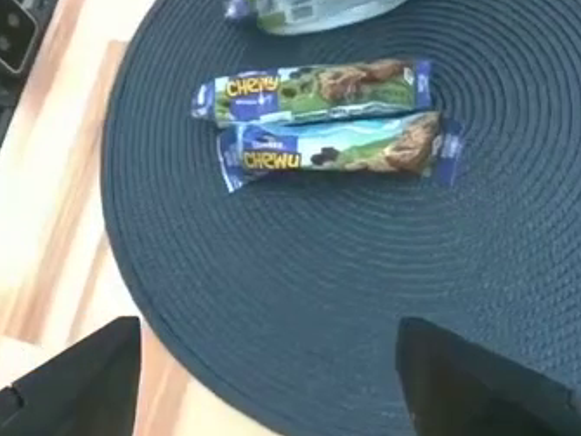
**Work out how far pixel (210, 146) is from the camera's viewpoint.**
approx. 342 mm

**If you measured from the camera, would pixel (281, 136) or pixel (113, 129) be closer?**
pixel (281, 136)

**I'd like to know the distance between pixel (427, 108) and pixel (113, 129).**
approx. 192 mm

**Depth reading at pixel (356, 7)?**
approx. 345 mm

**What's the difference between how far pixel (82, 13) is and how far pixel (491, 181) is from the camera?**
approx. 84 mm

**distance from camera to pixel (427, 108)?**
approx. 317 mm

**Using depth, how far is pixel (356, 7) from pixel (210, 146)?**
approx. 118 mm

